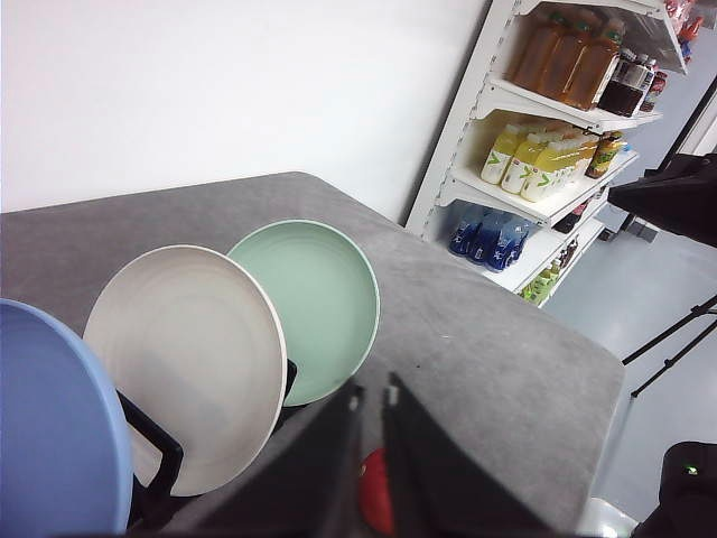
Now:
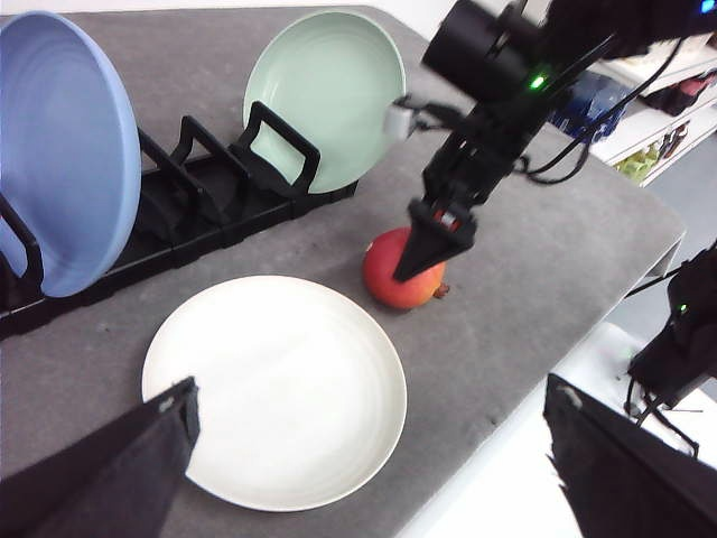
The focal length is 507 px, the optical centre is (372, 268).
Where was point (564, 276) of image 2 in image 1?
[543, 450]
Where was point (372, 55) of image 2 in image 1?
[339, 260]
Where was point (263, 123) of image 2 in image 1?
hidden
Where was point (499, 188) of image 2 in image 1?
[459, 356]
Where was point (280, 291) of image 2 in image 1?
out of view
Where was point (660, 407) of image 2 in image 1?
out of view
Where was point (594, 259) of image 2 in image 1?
[563, 423]
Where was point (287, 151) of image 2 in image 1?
hidden
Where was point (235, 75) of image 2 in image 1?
hidden
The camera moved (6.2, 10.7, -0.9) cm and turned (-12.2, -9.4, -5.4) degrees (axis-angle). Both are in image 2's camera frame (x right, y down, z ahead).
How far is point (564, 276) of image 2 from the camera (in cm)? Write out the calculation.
Same point in image 1: (543, 450)
Lens distortion: small
Corrected for the turn = (543, 450) rotated by (12.2, 9.4, 5.4) degrees = (615, 362)
Disparity in y = 362 - 276 = 86 px
Pixels from centre = 362 - 268 = 94 px
Depth = (focal length * move down - pixels from centre * move ahead) / disparity = (507 * 10.7 - 94 * (-0.9)) / 86 = (5424.9 - (-84.6)) / 86 = 5509.5 / 86 = 64.1 cm
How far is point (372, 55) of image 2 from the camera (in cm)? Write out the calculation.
Same point in image 1: (339, 260)
Lens distortion: small
Corrected for the turn = (339, 260) rotated by (12.2, 9.4, 5.4) degrees = (429, 151)
Disparity in y = 151 - 55 = 96 px
Pixels from centre = 151 - 268 = -117 px
Depth = (focal length * move down - pixels from centre * move ahead) / disparity = (507 * 10.7 - (-117) * (-0.9)) / 96 = (5424.9 - 105.3) / 96 = 5319.6 / 96 = 55.4 cm
